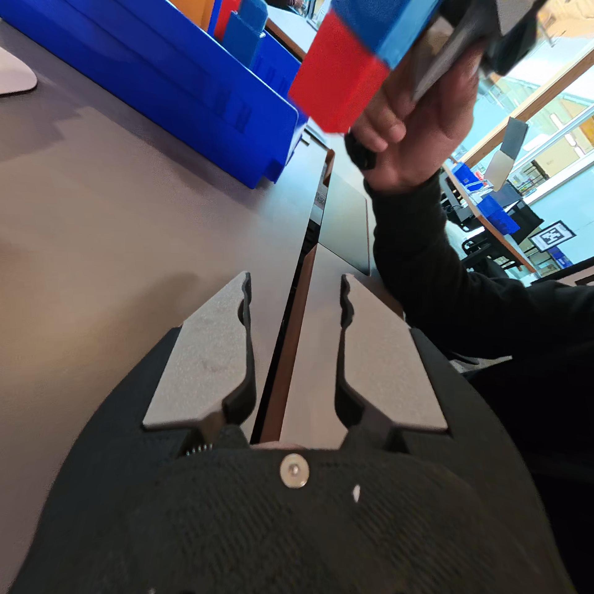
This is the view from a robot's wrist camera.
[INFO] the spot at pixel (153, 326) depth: 163 mm
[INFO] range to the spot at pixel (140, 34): 214 mm
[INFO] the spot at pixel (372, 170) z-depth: 250 mm
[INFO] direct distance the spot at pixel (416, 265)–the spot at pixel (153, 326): 316 mm
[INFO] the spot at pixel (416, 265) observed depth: 337 mm
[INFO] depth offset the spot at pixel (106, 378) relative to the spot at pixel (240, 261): -101 mm
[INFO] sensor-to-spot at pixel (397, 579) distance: 38 mm
